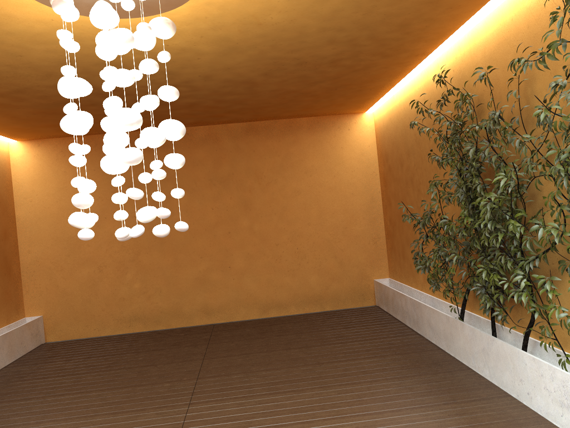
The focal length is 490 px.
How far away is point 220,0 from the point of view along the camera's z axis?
3.29 meters

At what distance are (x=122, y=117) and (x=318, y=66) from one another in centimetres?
300

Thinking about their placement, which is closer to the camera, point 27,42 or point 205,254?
point 27,42

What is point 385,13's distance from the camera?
380cm

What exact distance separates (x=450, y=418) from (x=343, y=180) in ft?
15.2

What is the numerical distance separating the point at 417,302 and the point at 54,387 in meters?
4.02

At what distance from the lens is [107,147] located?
9.06 ft

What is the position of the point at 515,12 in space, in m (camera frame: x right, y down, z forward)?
(1.70, -1.49, 3.65)

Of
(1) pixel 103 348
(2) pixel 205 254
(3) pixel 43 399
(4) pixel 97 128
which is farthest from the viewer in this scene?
(2) pixel 205 254

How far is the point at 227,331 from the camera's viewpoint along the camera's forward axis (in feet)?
22.4

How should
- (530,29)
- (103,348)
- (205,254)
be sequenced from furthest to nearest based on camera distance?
(205,254) → (103,348) → (530,29)

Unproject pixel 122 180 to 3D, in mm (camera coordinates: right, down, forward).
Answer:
(-921, -191, 2801)

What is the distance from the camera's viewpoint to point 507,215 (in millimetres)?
3184

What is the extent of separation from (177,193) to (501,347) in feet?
9.02

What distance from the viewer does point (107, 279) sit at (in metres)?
7.37

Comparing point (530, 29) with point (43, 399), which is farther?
point (43, 399)

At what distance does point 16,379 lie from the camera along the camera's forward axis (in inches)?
215

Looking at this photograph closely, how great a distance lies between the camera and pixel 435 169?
215 inches

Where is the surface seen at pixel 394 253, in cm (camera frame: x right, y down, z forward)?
(162, 58, 730)

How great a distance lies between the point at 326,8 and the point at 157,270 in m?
5.02

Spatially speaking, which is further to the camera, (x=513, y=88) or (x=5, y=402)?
(x=5, y=402)

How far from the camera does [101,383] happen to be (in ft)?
16.5

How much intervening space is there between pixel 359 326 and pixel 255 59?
11.8 feet
